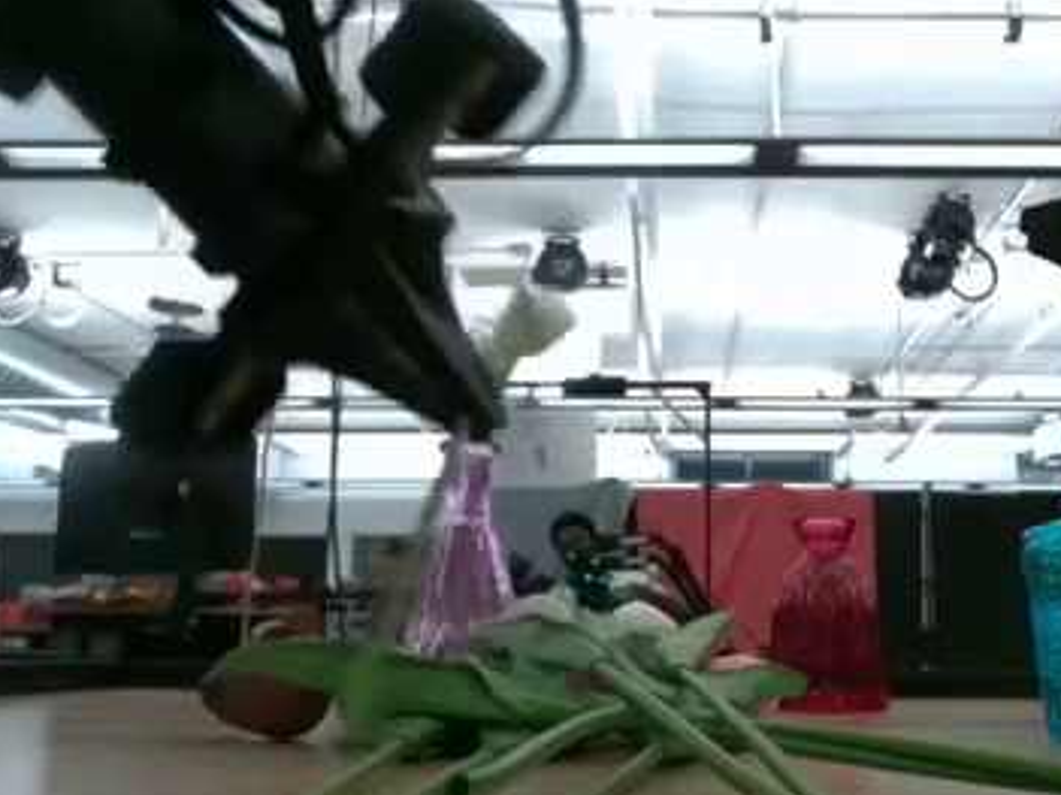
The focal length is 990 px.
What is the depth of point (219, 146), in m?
0.307
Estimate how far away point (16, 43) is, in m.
0.325
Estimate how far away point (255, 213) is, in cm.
30.8
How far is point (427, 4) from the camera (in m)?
0.279
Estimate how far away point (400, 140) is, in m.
0.317
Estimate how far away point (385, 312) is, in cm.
31.5
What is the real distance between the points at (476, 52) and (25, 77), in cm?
18.1
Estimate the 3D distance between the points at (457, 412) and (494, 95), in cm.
10.9
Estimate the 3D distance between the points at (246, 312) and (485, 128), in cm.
10.2
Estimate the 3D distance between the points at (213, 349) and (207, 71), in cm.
9.1
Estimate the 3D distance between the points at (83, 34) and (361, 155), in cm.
9.3
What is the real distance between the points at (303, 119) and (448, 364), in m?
0.091
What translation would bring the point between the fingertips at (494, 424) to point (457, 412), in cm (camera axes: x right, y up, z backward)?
-1.1, 0.3, 0.7
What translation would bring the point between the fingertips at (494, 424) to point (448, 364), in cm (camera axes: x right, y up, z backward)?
-1.2, 1.8, 1.6
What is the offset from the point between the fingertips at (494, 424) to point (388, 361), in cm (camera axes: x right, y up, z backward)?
-3.2, 1.9, 1.6
